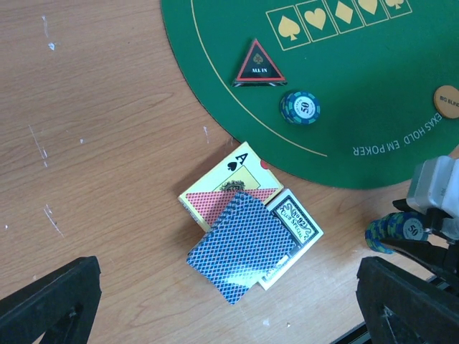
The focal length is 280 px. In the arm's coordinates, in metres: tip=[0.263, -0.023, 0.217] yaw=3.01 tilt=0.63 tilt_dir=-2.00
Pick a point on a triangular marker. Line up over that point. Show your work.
Triangular marker: pixel (259, 71)
Spot straight below the gripper: (187, 237)
Error right in the image ≈ 0.077 m
Error up in the image ≈ 0.190 m
Image right, in the arm's axes = (cos(yaw), sin(yaw)) = (cos(3.01), sin(3.01)) = (-0.991, 0.131)
Image up, in the arm's axes = (-sin(yaw), cos(yaw)) = (-0.131, -0.991)
Move = error right × image right + error up × image up = 0.077 × (-0.991, 0.131) + 0.190 × (-0.131, -0.991) = (-0.101, -0.178) m
New position = tip + move = (0.263, -0.023) + (-0.101, -0.178) = (0.162, -0.201) m
Distance to move = √((-0.101)² + (-0.178)²) = 0.205 m
Lined up already (within 0.02 m)? 0.205 ≥ 0.02, so no
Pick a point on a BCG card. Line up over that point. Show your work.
BCG card: pixel (285, 207)
Spot straight below the gripper: (187, 237)
Error right in the image ≈ 0.103 m
Error up in the image ≈ 0.032 m
Image right, in the arm's axes = (cos(yaw), sin(yaw)) = (cos(3.01), sin(3.01)) = (-0.991, 0.131)
Image up, in the arm's axes = (-sin(yaw), cos(yaw)) = (-0.131, -0.991)
Move = error right × image right + error up × image up = 0.103 × (-0.991, 0.131) + 0.032 × (-0.131, -0.991) = (-0.106, -0.018) m
New position = tip + move = (0.263, -0.023) + (-0.106, -0.018) = (0.157, -0.041) m
Distance to move = √((-0.106)² + (-0.018)²) = 0.108 m
Lined up already (within 0.02 m)? 0.108 ≥ 0.02, so no
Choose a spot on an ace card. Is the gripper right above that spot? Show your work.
Ace card: pixel (241, 172)
Spot straight below the gripper: (187, 237)
Error right in the image ≈ 0.053 m
Error up in the image ≈ 0.067 m
Image right, in the arm's axes = (cos(yaw), sin(yaw)) = (cos(3.01), sin(3.01)) = (-0.991, 0.131)
Image up, in the arm's axes = (-sin(yaw), cos(yaw)) = (-0.131, -0.991)
Move = error right × image right + error up × image up = 0.053 × (-0.991, 0.131) + 0.067 × (-0.131, -0.991) = (-0.061, -0.059) m
New position = tip + move = (0.263, -0.023) + (-0.061, -0.059) = (0.202, -0.082) m
Distance to move = √((-0.061)² + (-0.059)²) = 0.085 m
Lined up (within 0.02 m)? 0.085 ≥ 0.02, so no
